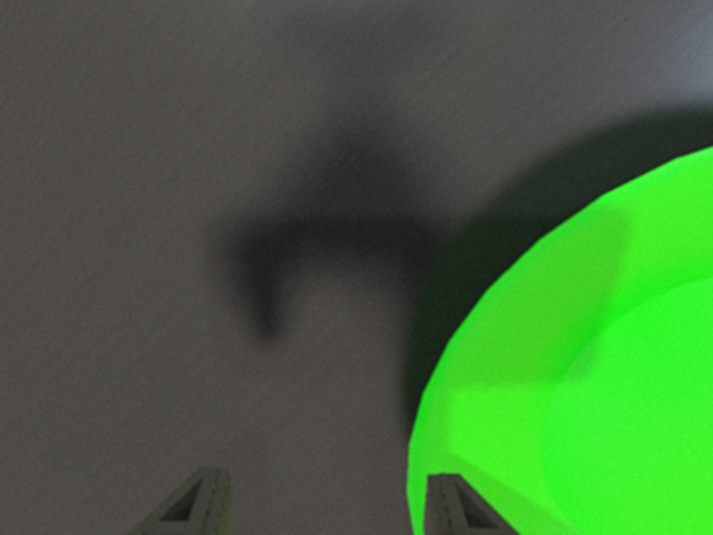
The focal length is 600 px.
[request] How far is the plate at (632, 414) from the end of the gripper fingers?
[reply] 7.5 cm from the fingertips.
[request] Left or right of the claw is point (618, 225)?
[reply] Right, that's it.
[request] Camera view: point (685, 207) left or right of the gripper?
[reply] Point (685, 207)? right.
